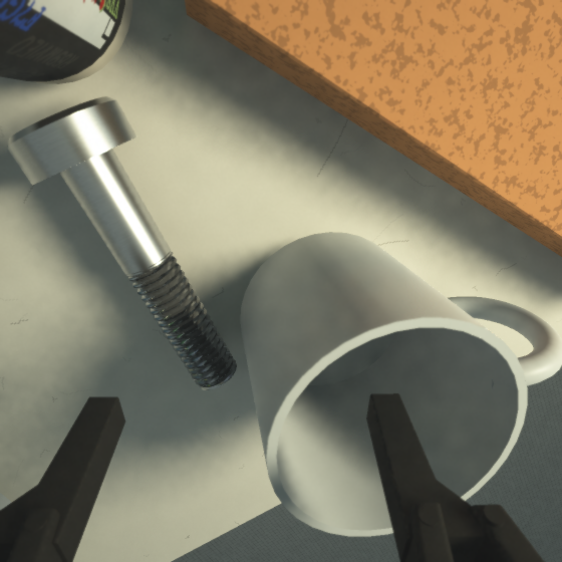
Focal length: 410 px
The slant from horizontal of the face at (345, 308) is 90°.
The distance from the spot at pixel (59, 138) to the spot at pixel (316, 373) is 10.1cm.
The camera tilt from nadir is 25°.
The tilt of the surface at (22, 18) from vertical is 0°.
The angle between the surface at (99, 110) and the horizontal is 51°.
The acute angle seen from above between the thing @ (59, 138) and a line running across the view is 67°.
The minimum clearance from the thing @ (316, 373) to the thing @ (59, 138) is 0.5cm.
